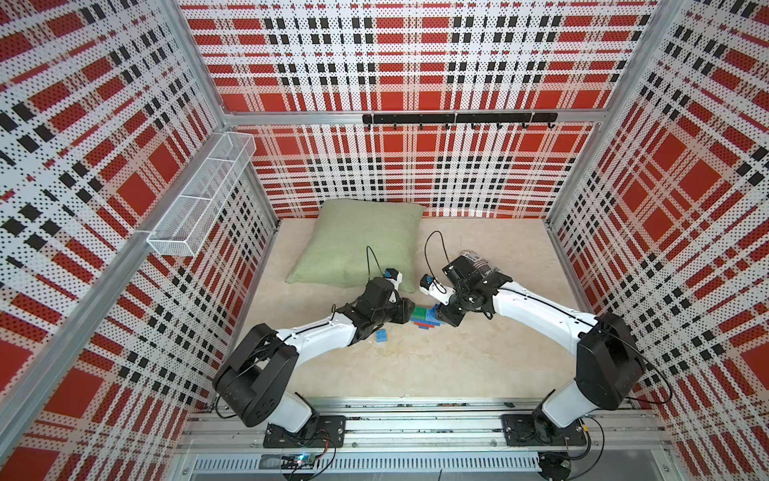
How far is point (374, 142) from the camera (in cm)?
101.4
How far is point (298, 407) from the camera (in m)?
0.598
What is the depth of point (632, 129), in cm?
84.8
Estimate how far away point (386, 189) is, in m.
1.186
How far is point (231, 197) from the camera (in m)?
0.998
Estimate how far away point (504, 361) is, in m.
0.870
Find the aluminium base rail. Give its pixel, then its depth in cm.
(341, 437), 73.6 cm
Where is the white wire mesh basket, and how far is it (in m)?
(183, 231), 0.696 m
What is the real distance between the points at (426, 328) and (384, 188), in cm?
57.1
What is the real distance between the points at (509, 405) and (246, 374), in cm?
69.0
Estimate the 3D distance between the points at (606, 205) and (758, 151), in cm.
40.9
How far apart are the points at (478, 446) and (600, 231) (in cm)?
77.0
